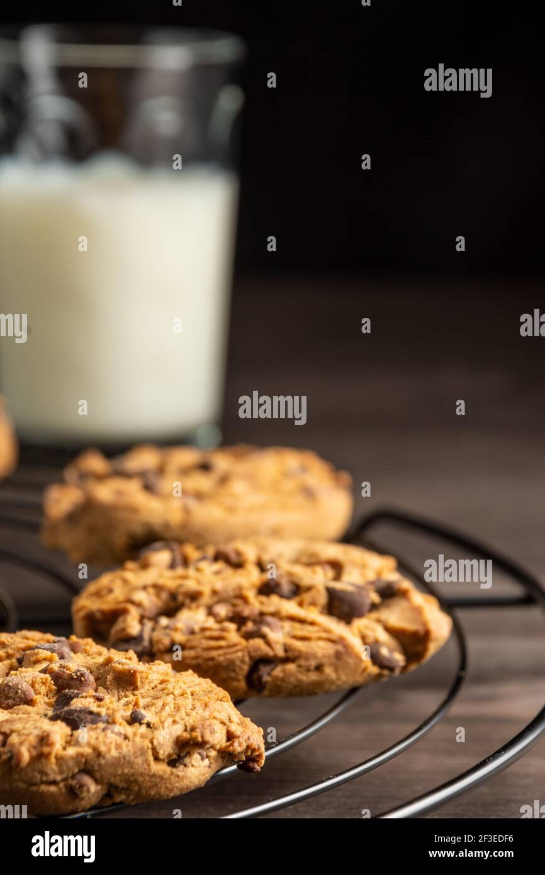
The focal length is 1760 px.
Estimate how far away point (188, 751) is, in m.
0.299
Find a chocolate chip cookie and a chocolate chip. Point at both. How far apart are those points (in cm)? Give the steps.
Chocolate chip cookie: pixel (267, 614), depth ≈ 34.9 cm
Chocolate chip: pixel (78, 717), depth ≈ 29.9 cm
Difference in the image plane ≈ 3.4 cm
Depth difference = 34.9 - 29.9 = 5.0 cm
Straight-line distance = √(difference in the image plane² + depth difference²) = √(3.4² + 5.0²) = 6.0 cm
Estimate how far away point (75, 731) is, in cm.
29.7
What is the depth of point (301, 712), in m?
0.371
